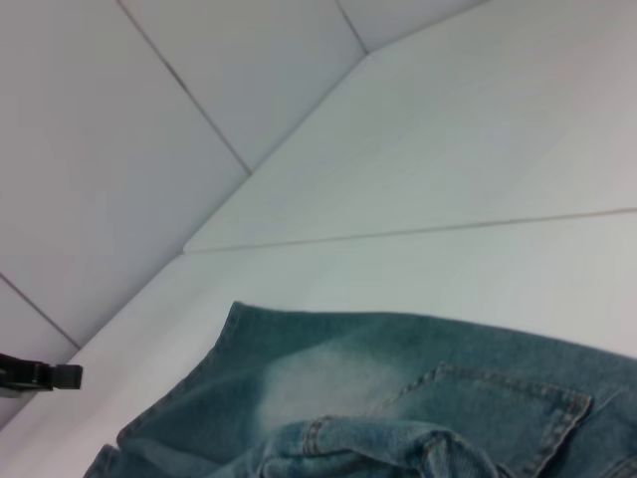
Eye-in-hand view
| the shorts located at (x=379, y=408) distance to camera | 38.4 cm. |
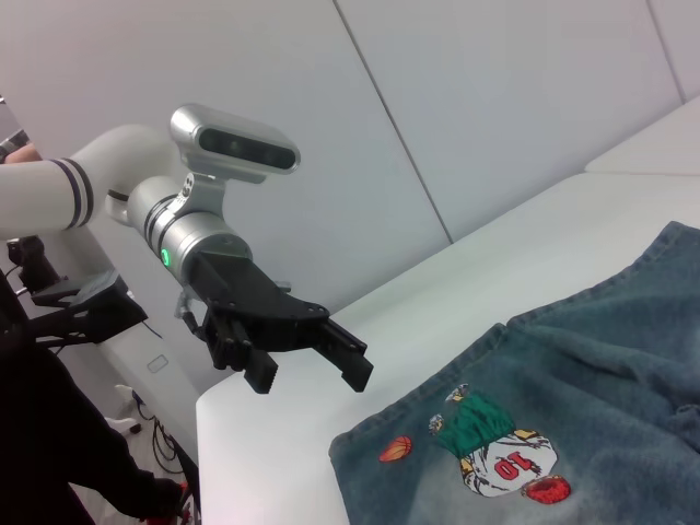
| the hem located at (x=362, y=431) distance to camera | 54.3 cm. |
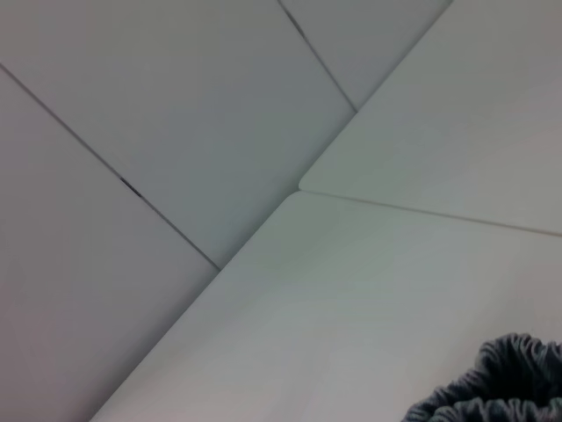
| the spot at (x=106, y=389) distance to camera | 83.7 cm. |
